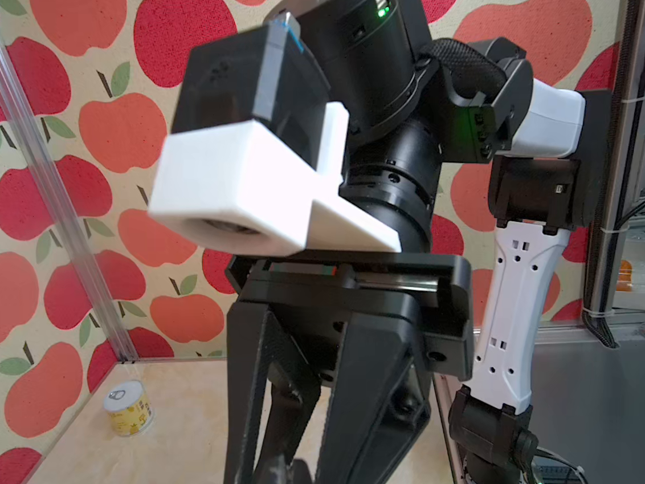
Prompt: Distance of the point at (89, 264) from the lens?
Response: 824 mm

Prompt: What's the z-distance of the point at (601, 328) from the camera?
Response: 734 mm

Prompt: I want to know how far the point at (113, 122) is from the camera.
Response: 706 mm

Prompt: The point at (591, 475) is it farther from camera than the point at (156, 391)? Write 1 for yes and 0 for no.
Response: 0

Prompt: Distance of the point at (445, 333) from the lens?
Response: 148 mm

